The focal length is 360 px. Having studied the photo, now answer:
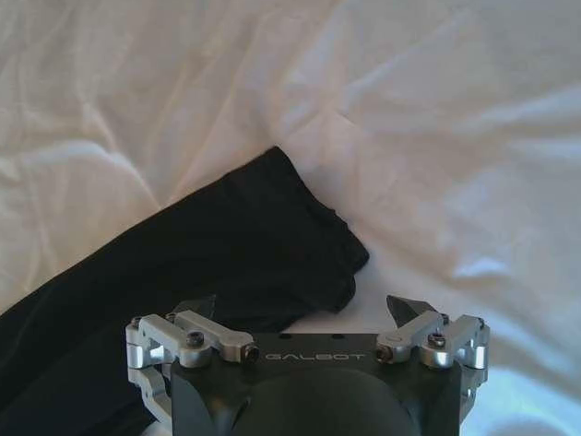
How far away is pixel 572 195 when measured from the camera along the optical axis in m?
0.257

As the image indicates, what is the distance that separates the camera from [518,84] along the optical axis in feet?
1.003

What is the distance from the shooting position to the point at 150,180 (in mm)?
378

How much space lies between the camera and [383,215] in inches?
11.74

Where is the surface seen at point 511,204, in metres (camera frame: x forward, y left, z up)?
(0.268, -0.163, 0.010)

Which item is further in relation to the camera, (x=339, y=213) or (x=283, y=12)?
(x=283, y=12)

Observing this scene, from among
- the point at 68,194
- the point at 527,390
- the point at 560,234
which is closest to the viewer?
the point at 527,390

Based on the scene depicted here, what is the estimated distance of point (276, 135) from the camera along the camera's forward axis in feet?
1.208

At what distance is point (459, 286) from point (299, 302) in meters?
0.117

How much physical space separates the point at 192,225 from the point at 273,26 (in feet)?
0.912

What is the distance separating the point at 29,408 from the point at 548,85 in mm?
503

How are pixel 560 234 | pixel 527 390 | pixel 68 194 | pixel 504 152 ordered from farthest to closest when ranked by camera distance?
pixel 68 194, pixel 504 152, pixel 560 234, pixel 527 390

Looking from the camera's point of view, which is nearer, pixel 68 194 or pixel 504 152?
pixel 504 152

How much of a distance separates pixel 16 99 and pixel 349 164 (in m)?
0.514

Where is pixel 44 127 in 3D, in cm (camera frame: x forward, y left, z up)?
(47.3, 32.8, 12.1)

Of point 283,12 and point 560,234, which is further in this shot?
point 283,12

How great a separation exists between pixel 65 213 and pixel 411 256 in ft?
1.182

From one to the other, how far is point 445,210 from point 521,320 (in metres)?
0.091

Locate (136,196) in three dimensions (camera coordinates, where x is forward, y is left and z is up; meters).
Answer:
(0.375, 0.161, 0.022)

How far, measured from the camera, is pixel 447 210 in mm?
281

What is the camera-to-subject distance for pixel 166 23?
0.515m

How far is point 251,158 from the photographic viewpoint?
36.3cm

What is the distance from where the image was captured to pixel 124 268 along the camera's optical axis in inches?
12.99
